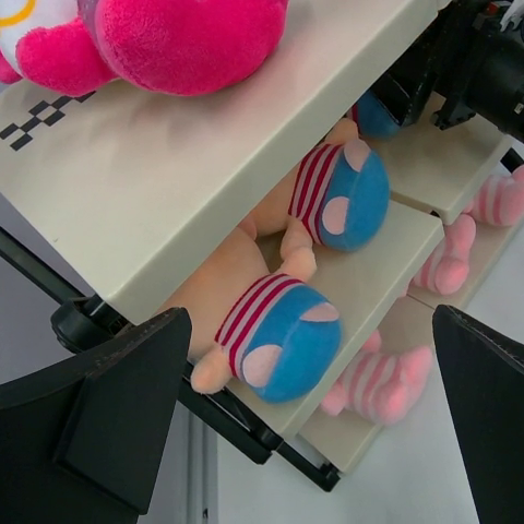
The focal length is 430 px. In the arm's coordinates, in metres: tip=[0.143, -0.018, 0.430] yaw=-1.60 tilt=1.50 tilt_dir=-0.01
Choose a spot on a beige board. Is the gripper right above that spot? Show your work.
Beige board: pixel (438, 168)
Going straight down, the gripper lands at: (422, 489)
Error right in the picture ≈ 0.073 m
Error up in the picture ≈ 0.242 m
Picture right, in the arm's axes = (cos(yaw), sin(yaw)) = (cos(-1.60), sin(-1.60)) = (-0.029, -1.000)
Picture up, in the arm's axes = (-sin(yaw), cos(yaw)) = (1.000, -0.029)
Move = error right × picture right + error up × picture up = 0.073 × (-0.029, -1.000) + 0.242 × (1.000, -0.029) = (0.240, -0.080) m
Target = tip + move = (0.143, -0.018) + (0.240, -0.080) = (0.383, -0.098) m
Distance to move = √(0.240² + (-0.080)²) = 0.253 m
Lined up (within 0.02 m)? 0.253 ≥ 0.02, so no
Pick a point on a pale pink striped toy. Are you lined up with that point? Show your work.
Pale pink striped toy: pixel (443, 273)
Going straight down, the gripper lands at: (422, 489)
Error right in the picture ≈ 0.065 m
Error up in the picture ≈ 0.214 m
Picture right, in the arm's axes = (cos(yaw), sin(yaw)) = (cos(-1.60), sin(-1.60)) = (-0.029, -1.000)
Picture up, in the arm's axes = (-sin(yaw), cos(yaw)) = (1.000, -0.029)
Move = error right × picture right + error up × picture up = 0.065 × (-0.029, -1.000) + 0.214 × (1.000, -0.029) = (0.212, -0.071) m
Target = tip + move = (0.143, -0.018) + (0.212, -0.071) = (0.355, -0.089) m
Distance to move = √(0.212² + (-0.071)²) = 0.224 m
Lined up (within 0.02 m)? 0.224 ≥ 0.02, so no
